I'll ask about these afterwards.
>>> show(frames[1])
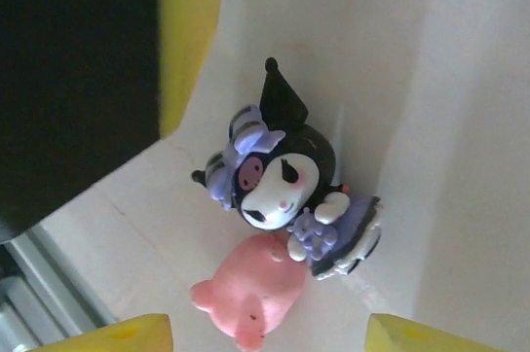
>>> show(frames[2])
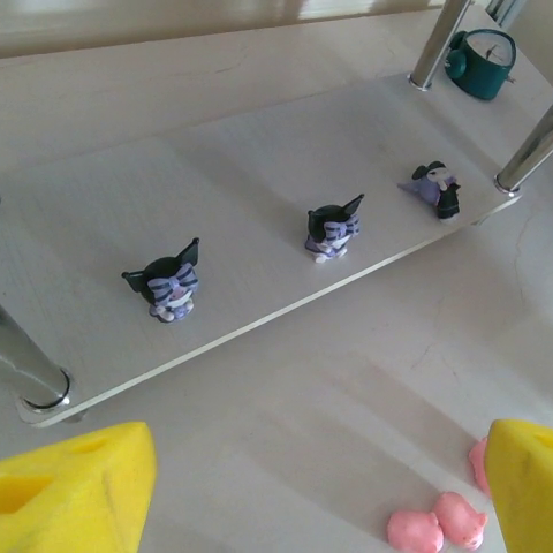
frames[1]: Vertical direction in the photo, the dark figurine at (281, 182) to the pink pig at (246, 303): down.
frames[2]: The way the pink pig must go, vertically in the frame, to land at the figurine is up.
